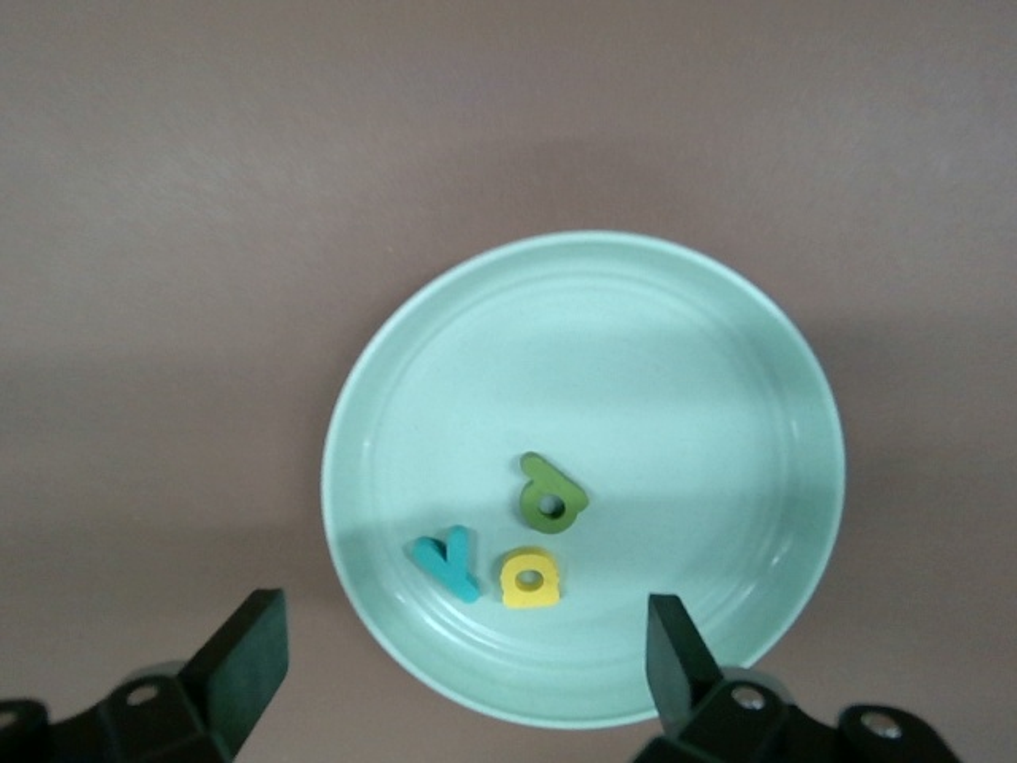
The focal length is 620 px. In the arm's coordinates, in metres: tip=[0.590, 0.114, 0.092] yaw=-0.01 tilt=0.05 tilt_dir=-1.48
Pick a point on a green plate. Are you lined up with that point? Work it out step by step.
Green plate: at (615, 356)
Spot straight below the gripper: (483, 491)
Offset right in the image ~ 0.053 m
Offset up in the image ~ 0.056 m
Image right, in the arm's axes = (cos(yaw), sin(yaw)) = (cos(-0.01), sin(-0.01)) = (1.000, -0.010)
Image up, in the arm's axes = (-sin(yaw), cos(yaw)) = (0.010, 1.000)
Move = offset right * image right + offset up * image up = 0.053 * (1.000, -0.010) + 0.056 * (0.010, 1.000) = (0.054, 0.055) m
Target = tip + move = (0.590, 0.114) + (0.054, 0.055) = (0.644, 0.169) m
Distance to move = sqrt(0.054**2 + 0.055**2) = 0.077 m
Lined up (within 0.02 m)? 0.077 >= 0.02, so no
